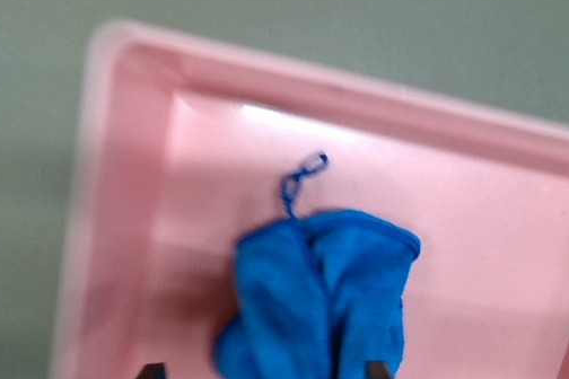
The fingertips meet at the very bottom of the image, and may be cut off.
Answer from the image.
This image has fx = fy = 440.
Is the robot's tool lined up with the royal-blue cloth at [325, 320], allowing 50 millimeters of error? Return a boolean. True
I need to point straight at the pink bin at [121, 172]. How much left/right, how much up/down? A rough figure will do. 73 millimeters left and 77 millimeters up.
